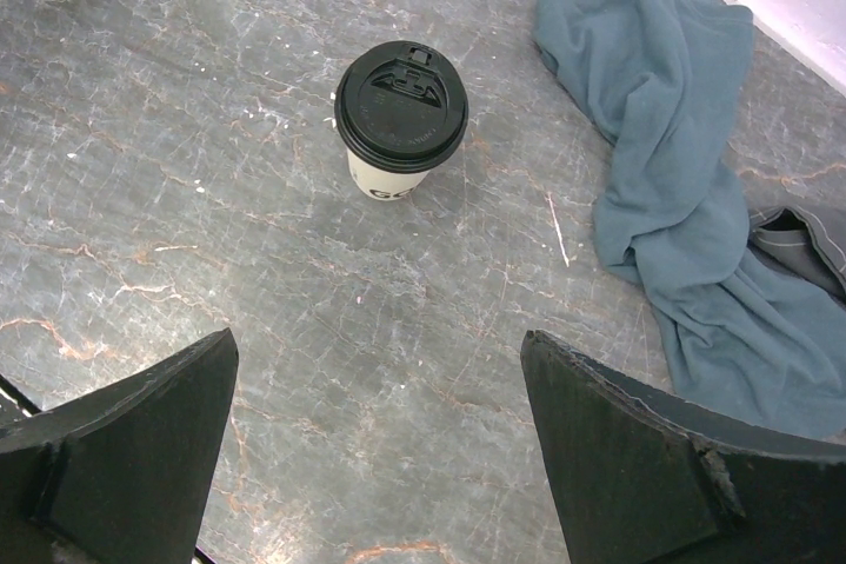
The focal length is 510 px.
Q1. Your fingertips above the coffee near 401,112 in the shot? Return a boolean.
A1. false

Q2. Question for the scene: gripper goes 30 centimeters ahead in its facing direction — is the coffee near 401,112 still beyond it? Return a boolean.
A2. false

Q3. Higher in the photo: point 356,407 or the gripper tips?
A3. the gripper tips

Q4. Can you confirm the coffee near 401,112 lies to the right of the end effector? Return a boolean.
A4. true

